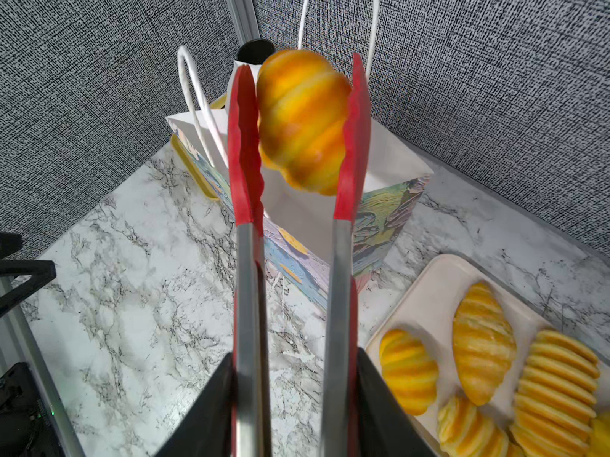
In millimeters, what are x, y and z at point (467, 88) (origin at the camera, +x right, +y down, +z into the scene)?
(242, -195, 391)

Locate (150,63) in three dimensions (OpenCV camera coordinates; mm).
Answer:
(-308, -307, 486)

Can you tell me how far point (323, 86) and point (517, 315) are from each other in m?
0.433

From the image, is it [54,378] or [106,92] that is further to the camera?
[106,92]

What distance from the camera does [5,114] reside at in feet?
1.226

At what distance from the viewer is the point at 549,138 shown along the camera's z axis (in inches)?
14.18

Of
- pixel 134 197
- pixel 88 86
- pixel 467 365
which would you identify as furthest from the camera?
pixel 134 197

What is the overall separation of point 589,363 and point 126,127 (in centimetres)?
81.5

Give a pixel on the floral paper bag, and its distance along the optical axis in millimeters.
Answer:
[390,222], 234 millimeters

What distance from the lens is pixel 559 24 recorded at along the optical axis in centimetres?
28.0

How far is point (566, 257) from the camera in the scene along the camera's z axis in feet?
1.331

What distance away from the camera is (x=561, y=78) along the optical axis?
310 millimetres

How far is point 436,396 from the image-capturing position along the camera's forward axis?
336 mm

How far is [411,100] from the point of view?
470mm

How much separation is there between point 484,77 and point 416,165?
0.971 feet

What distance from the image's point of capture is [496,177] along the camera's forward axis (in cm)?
45.1

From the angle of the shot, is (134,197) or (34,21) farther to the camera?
(134,197)

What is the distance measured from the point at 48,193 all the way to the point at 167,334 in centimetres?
36.3
